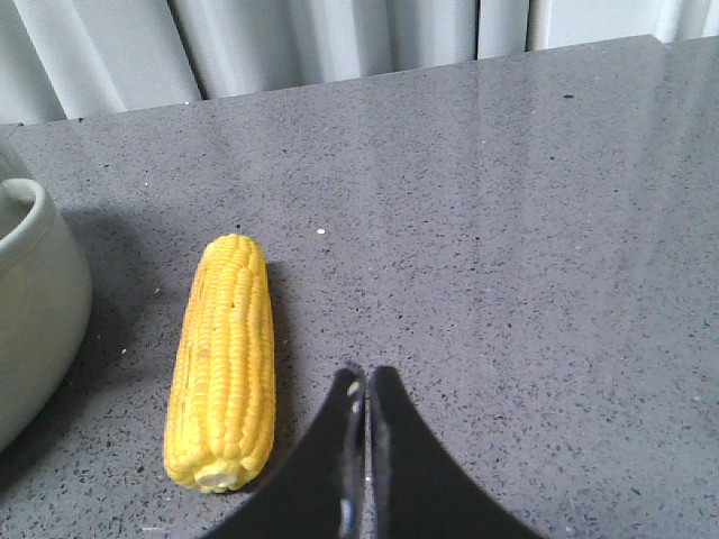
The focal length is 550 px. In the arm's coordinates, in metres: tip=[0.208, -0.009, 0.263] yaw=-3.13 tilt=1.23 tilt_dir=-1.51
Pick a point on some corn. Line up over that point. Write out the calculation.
Corn: at (220, 409)
Spot straight below the gripper: below the picture
Error right in the picture: about -0.081 m
Error up in the picture: about 0.078 m
Picture right, in the arm's axes = (cos(yaw), sin(yaw)) = (cos(-3.13), sin(-3.13)) = (-1.000, -0.012)
Picture up, in the arm's axes = (-sin(yaw), cos(yaw)) = (0.012, -1.000)
Move = error right * picture right + error up * picture up = -0.081 * (-1.000, -0.012) + 0.078 * (0.012, -1.000) = (0.082, -0.077) m
Goal = tip + move = (0.208, -0.009) + (0.082, -0.077) = (0.290, -0.086) m
Length of the move = sqrt(0.082^2 + (-0.077)^2) = 0.112 m
Lined up before the move (within 0.02 m)? 0.112 >= 0.02, so no
